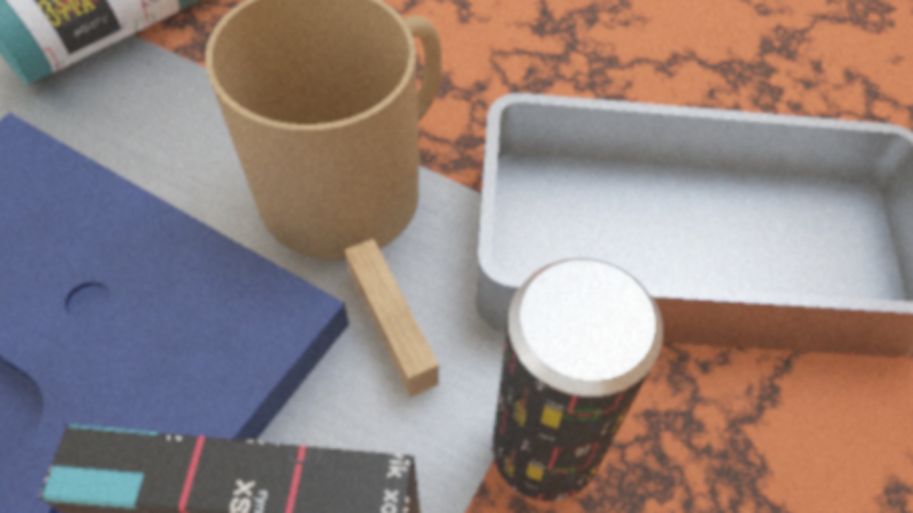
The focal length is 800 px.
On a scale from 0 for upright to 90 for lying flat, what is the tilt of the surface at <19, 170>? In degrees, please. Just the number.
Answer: 90
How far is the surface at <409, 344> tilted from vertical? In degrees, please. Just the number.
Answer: 89
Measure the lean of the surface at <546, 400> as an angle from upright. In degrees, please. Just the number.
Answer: 0
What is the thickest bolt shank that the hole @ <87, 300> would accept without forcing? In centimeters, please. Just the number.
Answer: 2.0
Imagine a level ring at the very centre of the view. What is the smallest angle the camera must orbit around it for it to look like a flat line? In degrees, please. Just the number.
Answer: 57
